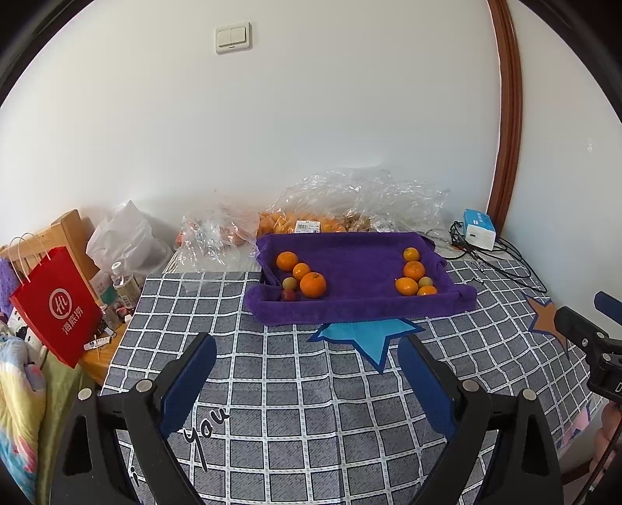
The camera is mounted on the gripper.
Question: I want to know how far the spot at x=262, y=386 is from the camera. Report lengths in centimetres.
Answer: 26.3

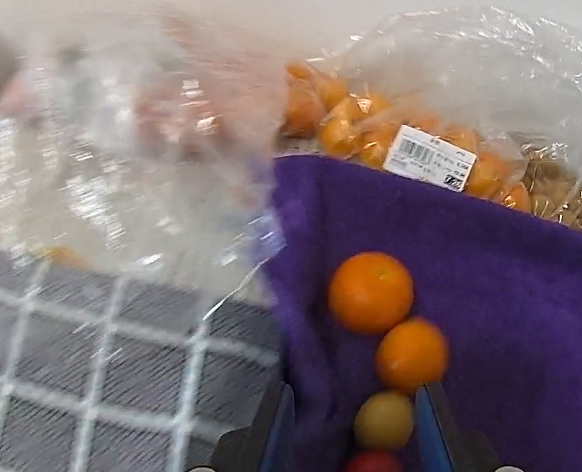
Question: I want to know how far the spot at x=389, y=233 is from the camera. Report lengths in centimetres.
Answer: 24.8

